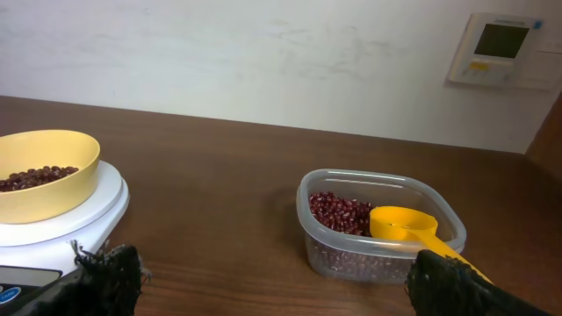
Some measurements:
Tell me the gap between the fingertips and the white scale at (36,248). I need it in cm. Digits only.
28.1
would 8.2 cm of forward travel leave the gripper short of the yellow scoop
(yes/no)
Yes.
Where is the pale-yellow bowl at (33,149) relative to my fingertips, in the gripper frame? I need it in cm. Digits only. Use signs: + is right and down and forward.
(-27.9, 5.3, 22.1)
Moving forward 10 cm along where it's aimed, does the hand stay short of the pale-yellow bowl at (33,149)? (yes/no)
Yes.
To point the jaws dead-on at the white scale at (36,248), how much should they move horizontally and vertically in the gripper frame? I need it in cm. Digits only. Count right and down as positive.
(-22.3, 11.3)
